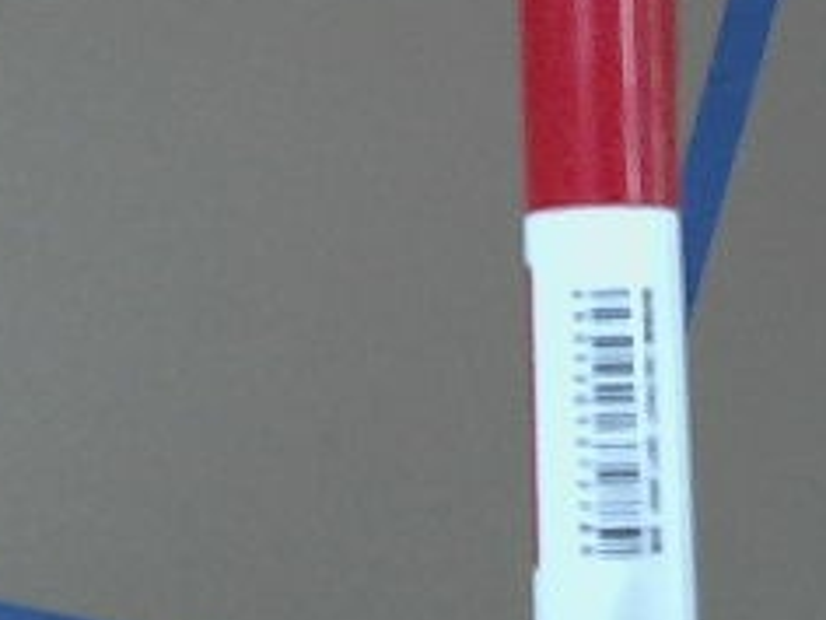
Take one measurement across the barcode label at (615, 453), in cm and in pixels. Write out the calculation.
True size ≈ 2.3 cm
Endpoints: (611, 288), (619, 557)
Size in the image = √((619 - 611)² + (557 - 288)²) = 269 px
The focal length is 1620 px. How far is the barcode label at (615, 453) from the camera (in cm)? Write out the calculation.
Distance from the camera = focal length · true size / size in the image = 1620 · 2.3 / 269 = 13.9 cm
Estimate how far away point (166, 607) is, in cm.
36.5
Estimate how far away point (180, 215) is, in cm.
34.4
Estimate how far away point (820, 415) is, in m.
0.355
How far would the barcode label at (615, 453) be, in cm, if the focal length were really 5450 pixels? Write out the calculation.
Distance from the camera = focal length · true size / size in the image = 5450 · 2.3 / 269 = 46.6 cm
